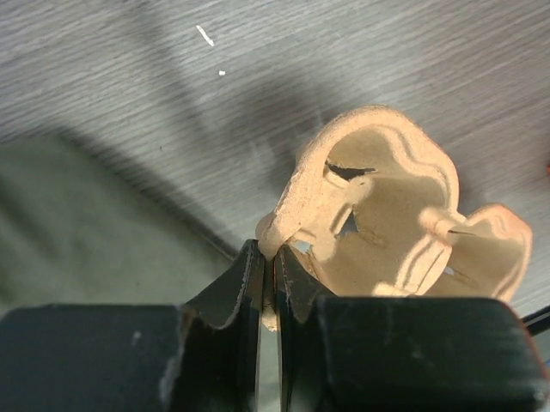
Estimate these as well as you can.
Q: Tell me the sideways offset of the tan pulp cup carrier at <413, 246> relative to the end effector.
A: The off-center distance of the tan pulp cup carrier at <413, 246> from the gripper centerline is 0.070 m to the right.
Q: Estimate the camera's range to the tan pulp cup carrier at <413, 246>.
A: In this image, the depth of the tan pulp cup carrier at <413, 246> is roughly 0.162 m.
